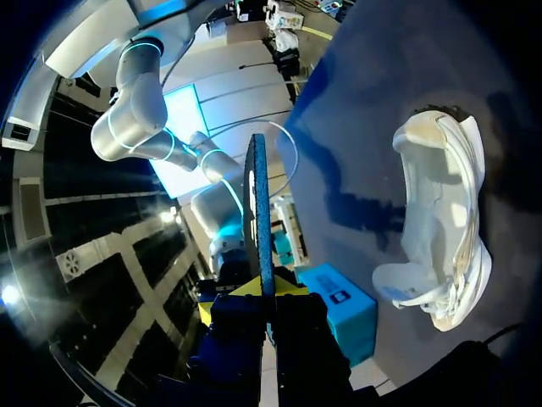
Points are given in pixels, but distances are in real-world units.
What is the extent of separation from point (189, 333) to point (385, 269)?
19.075 ft

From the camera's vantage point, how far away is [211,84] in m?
1.839

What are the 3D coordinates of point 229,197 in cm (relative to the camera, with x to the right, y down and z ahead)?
(-8.6, -2.2, 37.4)

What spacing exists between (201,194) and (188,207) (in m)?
2.086

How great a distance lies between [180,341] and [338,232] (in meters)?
5.293

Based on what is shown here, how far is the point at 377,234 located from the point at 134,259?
15.096 feet

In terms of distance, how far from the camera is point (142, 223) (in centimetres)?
383.7

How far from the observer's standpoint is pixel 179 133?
1.372 metres

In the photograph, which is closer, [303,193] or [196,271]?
[303,193]

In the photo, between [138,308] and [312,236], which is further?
[138,308]

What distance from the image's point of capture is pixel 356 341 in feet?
1.252

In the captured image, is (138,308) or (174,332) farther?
(174,332)

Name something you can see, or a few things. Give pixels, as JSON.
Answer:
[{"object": "insole", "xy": [258, 204]}]

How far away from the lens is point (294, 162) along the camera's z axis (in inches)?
30.01

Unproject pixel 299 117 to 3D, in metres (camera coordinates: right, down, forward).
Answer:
(0.103, -0.313, 0.560)

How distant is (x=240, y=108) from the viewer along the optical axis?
6.535 ft

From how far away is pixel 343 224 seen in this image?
1.663ft

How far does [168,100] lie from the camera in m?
1.123
